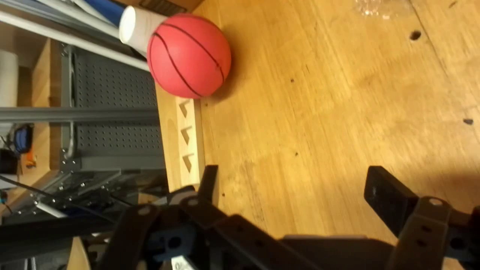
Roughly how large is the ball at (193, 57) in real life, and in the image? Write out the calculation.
Real span ≈ 11.1 cm
Opposite edges: (148, 45), (229, 67)
Span in pixels = √((229 − 148)² + (67 − 45)²) = 84 px
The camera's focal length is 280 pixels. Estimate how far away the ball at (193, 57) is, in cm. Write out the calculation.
Depth = focal length × real span / span in pixels = 280 × 11.1 / 84 = 37.0 cm
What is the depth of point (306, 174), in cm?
32.0
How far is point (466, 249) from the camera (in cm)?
11.2
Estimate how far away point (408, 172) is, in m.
0.248
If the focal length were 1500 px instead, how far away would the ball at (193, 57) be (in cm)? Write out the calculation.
Depth = focal length × real span / span in pixels = 1500 × 11.1 / 84 = 198.2 cm
